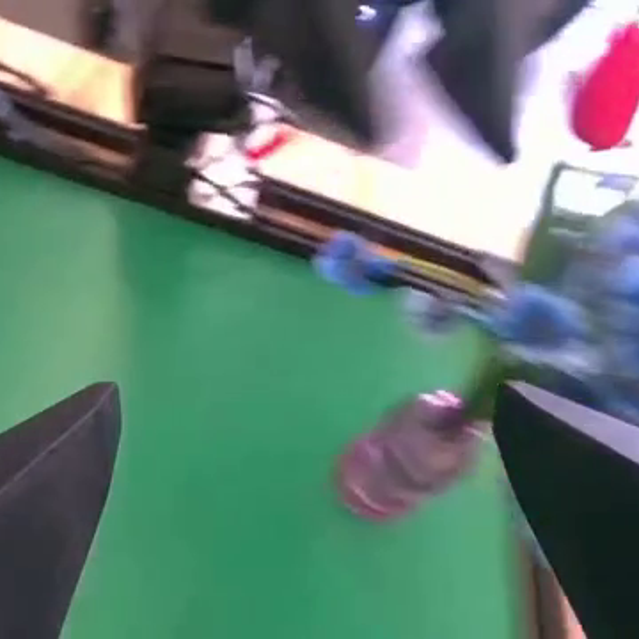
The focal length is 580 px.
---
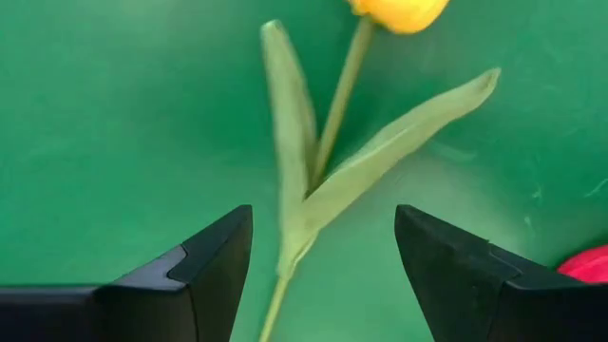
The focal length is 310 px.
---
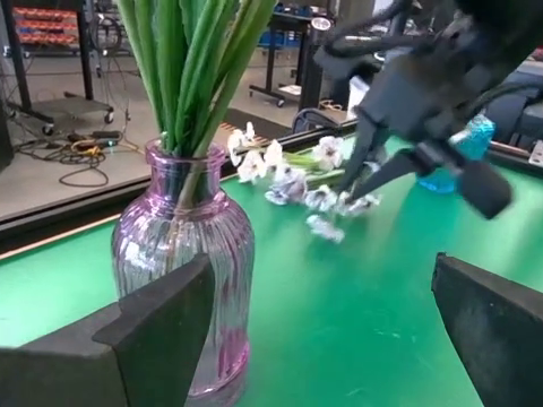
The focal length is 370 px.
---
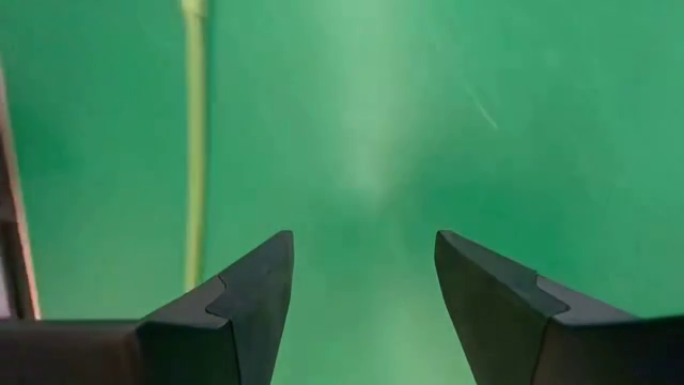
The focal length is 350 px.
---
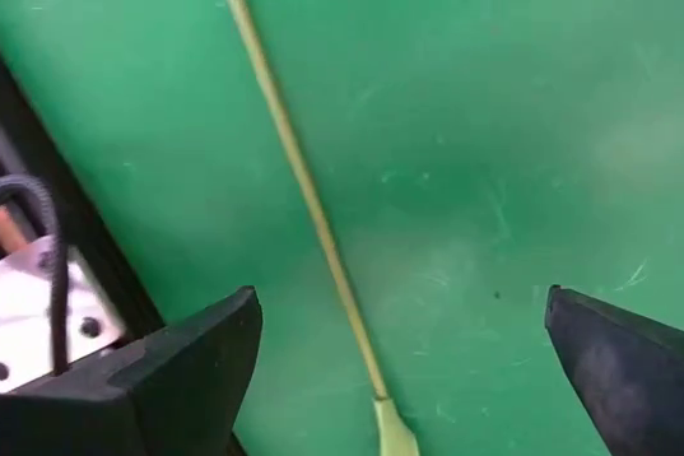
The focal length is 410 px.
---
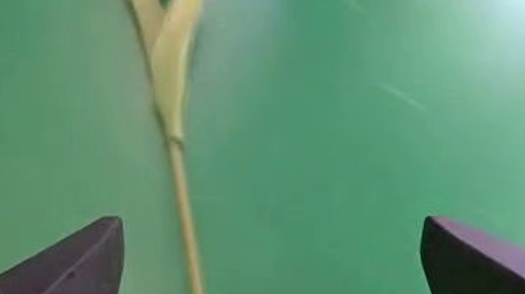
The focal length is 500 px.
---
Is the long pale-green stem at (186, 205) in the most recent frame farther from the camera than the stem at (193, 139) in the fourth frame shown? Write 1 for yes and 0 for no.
1

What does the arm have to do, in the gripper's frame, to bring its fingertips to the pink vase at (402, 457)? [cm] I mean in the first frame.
7.6 centimetres right / 16.2 centimetres down / 22.1 centimetres forward

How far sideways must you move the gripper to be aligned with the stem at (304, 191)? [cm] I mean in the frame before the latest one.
3.6 centimetres left

